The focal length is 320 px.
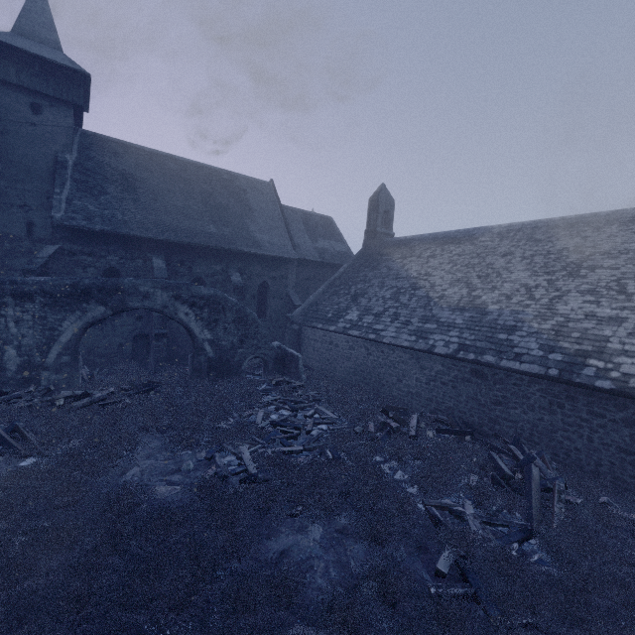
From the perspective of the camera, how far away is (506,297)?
12.6m

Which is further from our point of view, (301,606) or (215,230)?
(215,230)

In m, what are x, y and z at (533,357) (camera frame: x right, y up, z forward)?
(6.83, -1.27, 10.05)

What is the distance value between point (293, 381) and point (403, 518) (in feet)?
31.8

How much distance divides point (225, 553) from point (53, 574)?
98.6 inches

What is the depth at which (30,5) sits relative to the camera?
1641 centimetres

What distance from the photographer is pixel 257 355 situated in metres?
16.5

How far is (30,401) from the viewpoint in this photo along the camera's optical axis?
36.5 ft

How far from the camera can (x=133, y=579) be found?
4.68 m

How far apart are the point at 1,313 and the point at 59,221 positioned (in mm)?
5298

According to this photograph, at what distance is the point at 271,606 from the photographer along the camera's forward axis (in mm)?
4520

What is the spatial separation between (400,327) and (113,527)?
12.1 meters

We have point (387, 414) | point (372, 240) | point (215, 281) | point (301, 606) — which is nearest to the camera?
point (301, 606)

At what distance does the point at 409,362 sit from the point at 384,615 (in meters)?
9.66

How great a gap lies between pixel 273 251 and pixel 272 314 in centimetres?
425

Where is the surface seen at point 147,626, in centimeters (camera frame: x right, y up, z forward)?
(-225, -409, 420)

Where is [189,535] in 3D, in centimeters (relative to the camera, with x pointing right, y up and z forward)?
(-232, -393, 572)

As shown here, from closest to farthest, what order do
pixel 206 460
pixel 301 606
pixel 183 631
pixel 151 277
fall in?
pixel 183 631, pixel 301 606, pixel 206 460, pixel 151 277

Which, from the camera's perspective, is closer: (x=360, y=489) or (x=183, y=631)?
(x=183, y=631)

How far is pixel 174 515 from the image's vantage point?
6012 mm

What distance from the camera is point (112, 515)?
6.07m

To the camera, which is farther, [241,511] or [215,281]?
[215,281]

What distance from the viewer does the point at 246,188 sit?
77.2 feet
